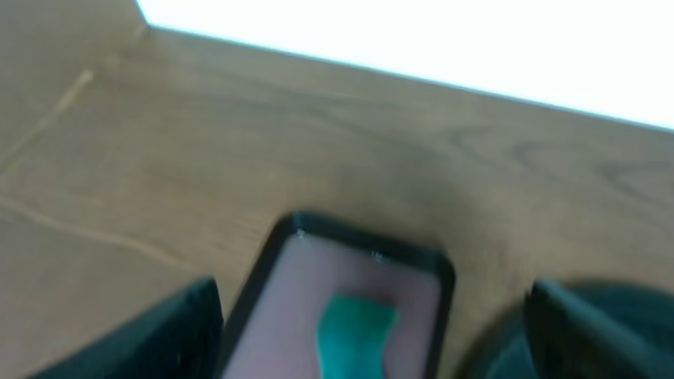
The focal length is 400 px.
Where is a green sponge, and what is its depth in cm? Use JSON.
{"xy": [358, 318], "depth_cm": 35.8}
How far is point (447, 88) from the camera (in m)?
0.58
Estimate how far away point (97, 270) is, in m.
0.41
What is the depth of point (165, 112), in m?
0.54
